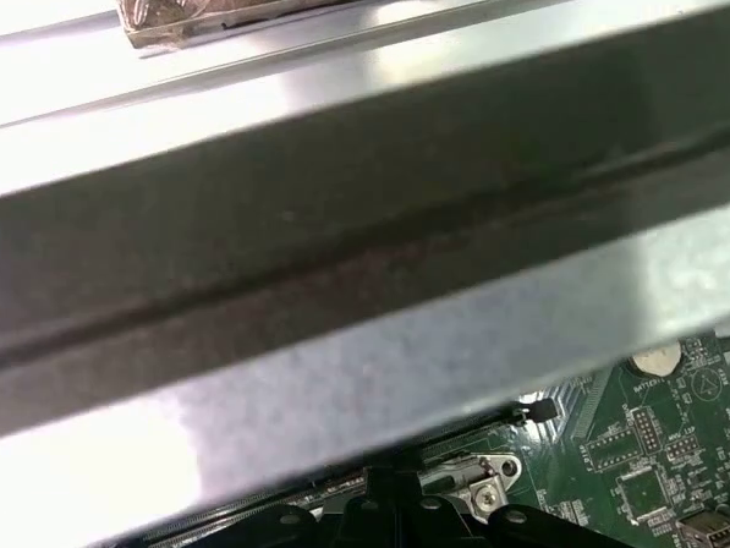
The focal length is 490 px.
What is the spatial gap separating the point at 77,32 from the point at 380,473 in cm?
22.1

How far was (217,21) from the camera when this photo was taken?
0.211 m

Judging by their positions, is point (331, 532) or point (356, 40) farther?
point (356, 40)

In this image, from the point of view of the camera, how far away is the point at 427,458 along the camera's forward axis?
16.8 centimetres

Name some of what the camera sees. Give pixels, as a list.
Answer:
- case (338, 351)

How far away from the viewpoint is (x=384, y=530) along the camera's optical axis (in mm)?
98

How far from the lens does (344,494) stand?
0.550 ft

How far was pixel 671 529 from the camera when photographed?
176 millimetres

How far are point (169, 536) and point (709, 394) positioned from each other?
8.12 inches

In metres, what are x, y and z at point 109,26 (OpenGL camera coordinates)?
(-0.113, 0.109, -0.213)

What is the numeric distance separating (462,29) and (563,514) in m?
0.207

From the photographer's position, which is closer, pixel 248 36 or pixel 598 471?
pixel 598 471

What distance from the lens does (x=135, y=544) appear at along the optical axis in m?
0.154

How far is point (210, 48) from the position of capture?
0.707ft

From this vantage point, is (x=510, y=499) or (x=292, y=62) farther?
(x=292, y=62)

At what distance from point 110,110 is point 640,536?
0.270m

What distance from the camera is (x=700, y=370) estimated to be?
7.32 inches

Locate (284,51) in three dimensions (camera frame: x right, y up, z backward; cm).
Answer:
(-3.6, 9.9, -21.8)
